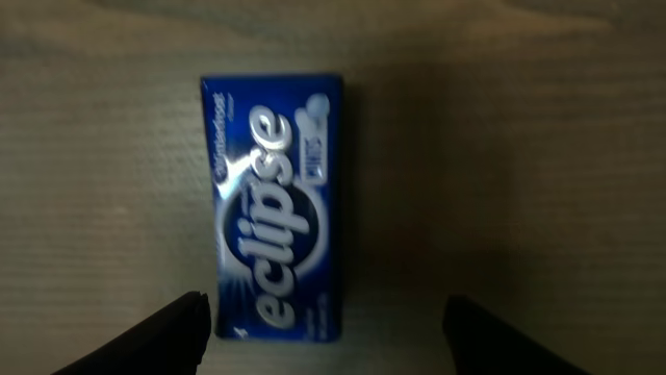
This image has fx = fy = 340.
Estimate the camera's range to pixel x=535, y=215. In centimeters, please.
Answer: 11.3 cm
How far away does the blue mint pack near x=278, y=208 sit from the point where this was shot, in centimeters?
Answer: 9.1 cm
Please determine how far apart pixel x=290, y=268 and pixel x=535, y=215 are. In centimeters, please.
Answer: 8.3 cm
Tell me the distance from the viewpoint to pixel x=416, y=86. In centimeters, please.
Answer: 10.8 cm
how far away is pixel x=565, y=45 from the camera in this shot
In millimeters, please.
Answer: 105 mm
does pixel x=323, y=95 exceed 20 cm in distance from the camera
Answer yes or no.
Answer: no
